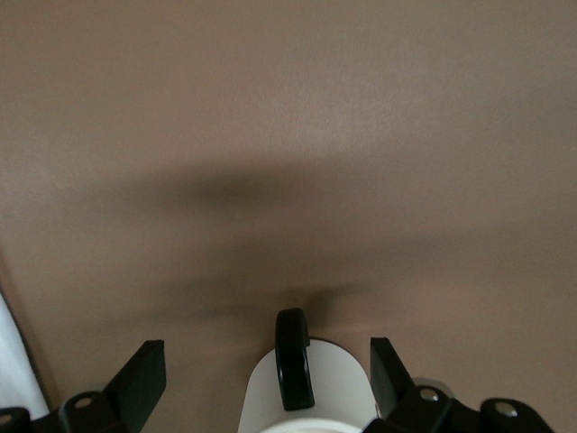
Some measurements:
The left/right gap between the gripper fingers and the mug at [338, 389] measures 3.8 centimetres right.
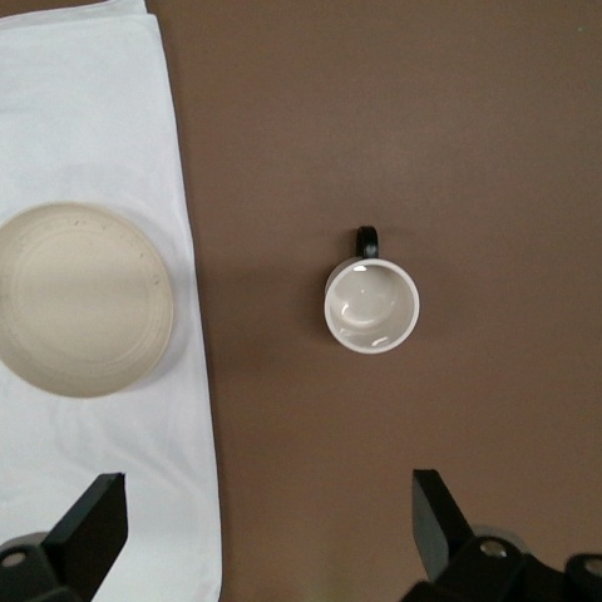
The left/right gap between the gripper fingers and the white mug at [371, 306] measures 9.7 centimetres right.
